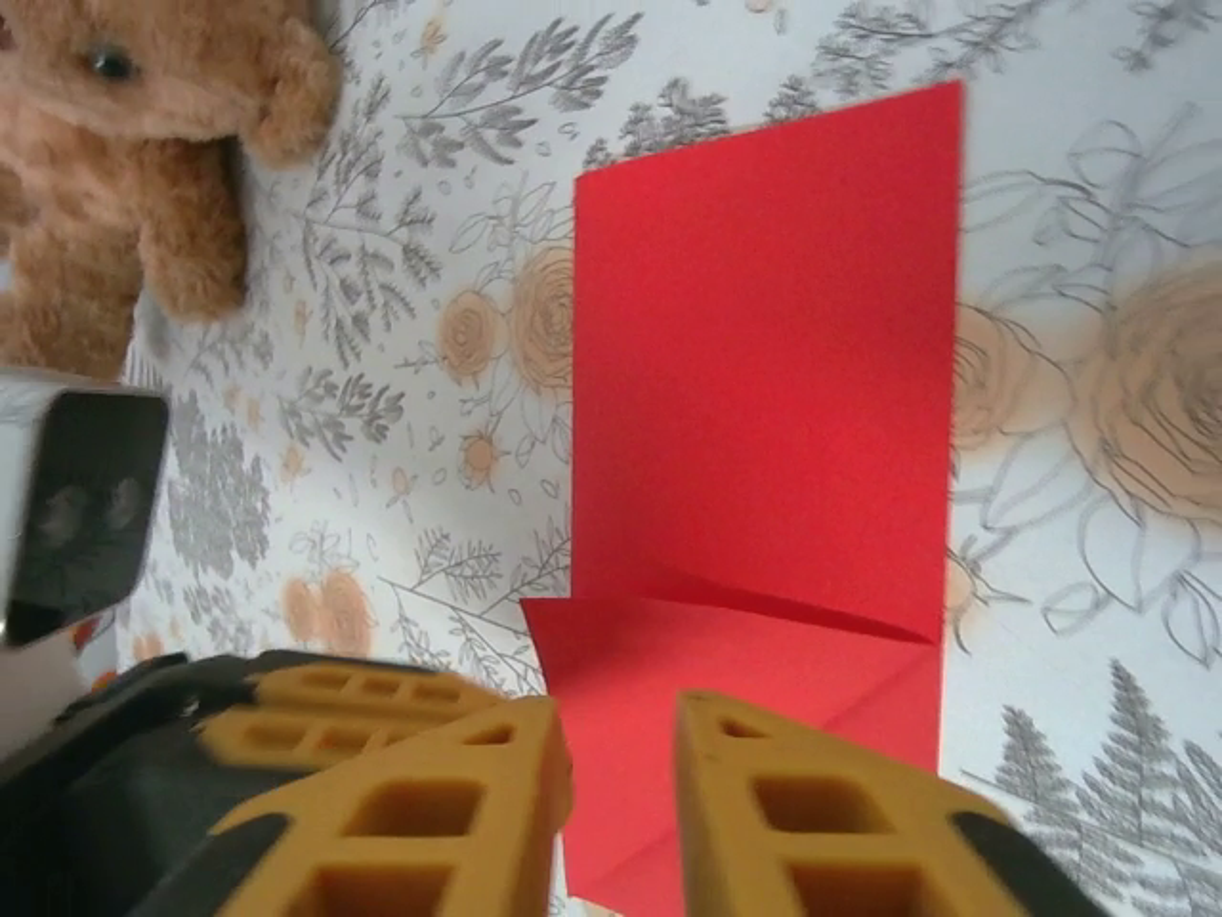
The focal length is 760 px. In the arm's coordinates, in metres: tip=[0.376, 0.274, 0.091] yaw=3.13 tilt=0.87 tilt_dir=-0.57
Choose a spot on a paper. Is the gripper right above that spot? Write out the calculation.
Paper: at (766, 310)
Spot straight below the gripper: (889, 618)
Error right in the image ≈ -0.027 m
Error up in the image ≈ 0.062 m
Image right, in the arm's axes = (cos(yaw), sin(yaw)) = (cos(3.13), sin(3.13)) = (-1.000, 0.012)
Image up, in the arm's axes = (-sin(yaw), cos(yaw)) = (-0.012, -1.000)
Move = error right · image right + error up · image up = -0.027 · (-1.000, 0.012) + 0.062 · (-0.012, -1.000) = (0.026, -0.062) m
New position = tip + move = (0.376, 0.274) + (0.026, -0.062) = (0.402, 0.212) m
Distance to move = √(0.026² + (-0.062)²) = 0.067 m
Lined up (within 0.02 m)? 0.067 ≥ 0.02, so no
